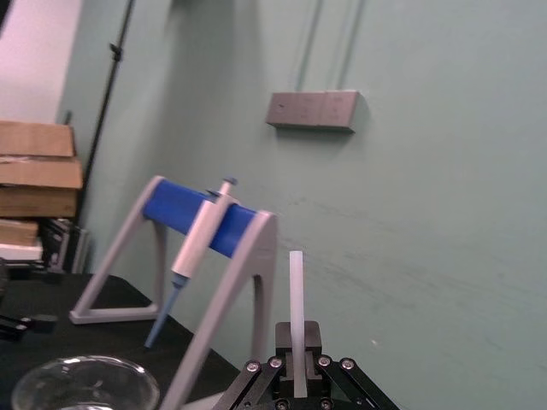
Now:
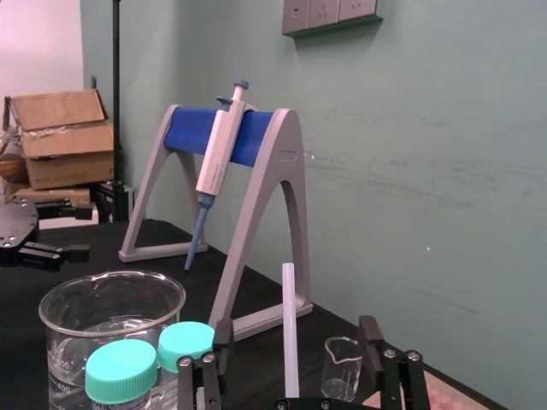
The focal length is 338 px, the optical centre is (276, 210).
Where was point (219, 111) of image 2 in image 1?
[206, 201]
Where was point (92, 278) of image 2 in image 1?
[64, 362]
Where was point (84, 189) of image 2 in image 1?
[32, 222]
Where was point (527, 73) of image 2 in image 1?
[464, 203]
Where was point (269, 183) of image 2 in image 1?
[243, 276]
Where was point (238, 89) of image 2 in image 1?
[226, 184]
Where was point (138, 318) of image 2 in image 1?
[106, 406]
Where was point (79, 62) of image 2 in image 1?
[57, 95]
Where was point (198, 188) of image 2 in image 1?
[175, 269]
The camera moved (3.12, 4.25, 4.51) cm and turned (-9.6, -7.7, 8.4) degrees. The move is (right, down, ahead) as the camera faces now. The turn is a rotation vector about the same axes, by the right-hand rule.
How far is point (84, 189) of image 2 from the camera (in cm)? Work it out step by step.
Same point in image 1: (32, 222)
Lens distortion: small
Without the rotation = (32, 222) rotated by (9.6, 7.7, -8.4) degrees = (95, 196)
Disparity in x = 95 - 84 = 11 px
Pixels from centre = 95 - 276 = -181 px
Depth = (focal length * move right - pixels from centre * move ahead) / disparity = (338 * 3.12 - (-181) * 4.51) / 11 = (1054.56 - (-816.31)) / 11 = 1870.87 / 11 = 170.1 cm
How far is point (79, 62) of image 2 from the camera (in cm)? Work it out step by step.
Same point in image 1: (57, 95)
Lens distortion: small
Without the rotation = (57, 95) rotated by (9.6, 7.7, -8.4) degrees = (88, 70)
Disparity in x = 88 - 79 = 9 px, too small to triangulate
Depth ≈ 225.8 cm
